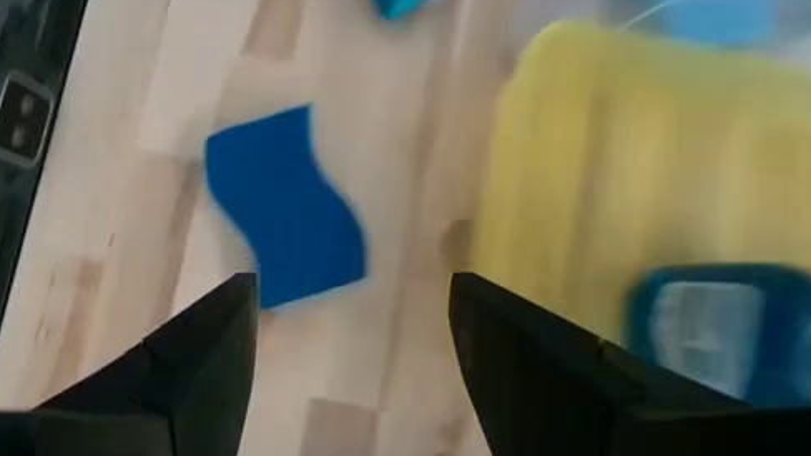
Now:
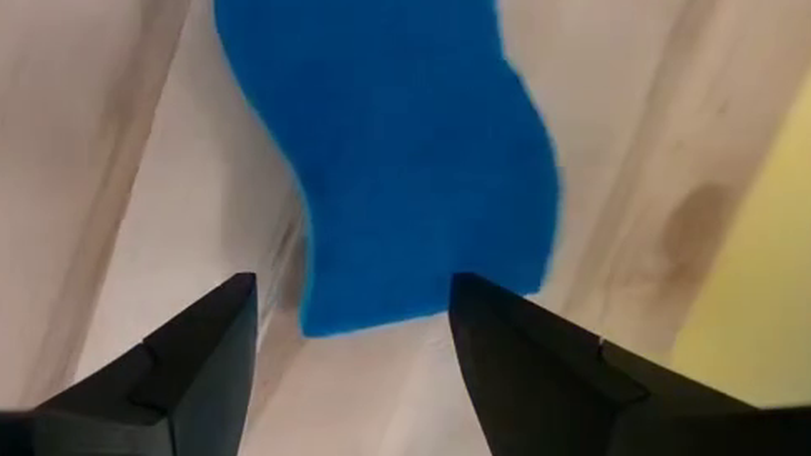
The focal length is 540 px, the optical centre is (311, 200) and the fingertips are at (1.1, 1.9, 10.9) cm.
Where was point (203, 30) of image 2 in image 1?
[206, 193]
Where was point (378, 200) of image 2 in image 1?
[291, 250]
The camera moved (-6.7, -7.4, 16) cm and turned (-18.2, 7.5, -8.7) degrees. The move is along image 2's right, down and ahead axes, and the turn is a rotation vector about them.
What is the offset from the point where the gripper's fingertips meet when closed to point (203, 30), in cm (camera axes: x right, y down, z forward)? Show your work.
Match in image 1: (206, 193)
Lens distortion: small
Corrected for the turn = (206, 193) rotated by (18.2, -7.5, 8.7) degrees = (137, -12)
Parallax in x = 137 - 203 = -66 px
Pixels from centre = 137 - 311 = -174 px
Depth = (focal length × move right - pixels from centre × move ahead) / parallax = (540 × (-6.7) - (-174) × 16) / (-66) = (-3618 - (-2784)) / (-66) = -834 / (-66) = 12.6 cm
Right of the camera = (x - centre x) × depth / focal length = (203 - 311) × 12.6 / 540 = -2.5 cm
Down from the camera = (y - centre y) × depth / focal length = (30 - 200) × 12.6 / 540 = -4.0 cm
Offset = (right, down, depth) - fingertips = (-2.5, -4.0, 12.6) - (1.1, 1.9, 10.9) = (-3.6, -5.9, 1.7) cm
Between the fingers? no
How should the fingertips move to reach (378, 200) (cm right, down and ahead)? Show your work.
Match in image 1: (291, 250)
Lens distortion: small
Corrected for the turn = (291, 250) rotated by (18.2, -7.5, 8.7) degrees = (224, 67)
Parallax in x = 224 - 378 = -154 px
Pixels from centre = 224 - 311 = -87 px
Depth = (focal length × move right - pixels from centre × move ahead) / parallax = (540 × (-6.7) - (-87) × 16) / (-154) = (-3618 - (-1392)) / (-154) = -2226 / (-154) = 14.5 cm
Right of the camera = (x - centre x) × depth / focal length = (378 - 311) × 14.5 / 540 = 1.8 cm
Down from the camera = (y - centre y) × depth / focal length = (200 - 200) × 14.5 / 540 = 0.0 cm
Offset = (right, down, depth) - fingertips = (1.8, 0.0, 14.5) - (1.1, 1.9, 10.9) = (0.7, -1.9, 3.6) cm
Between the fingers? no
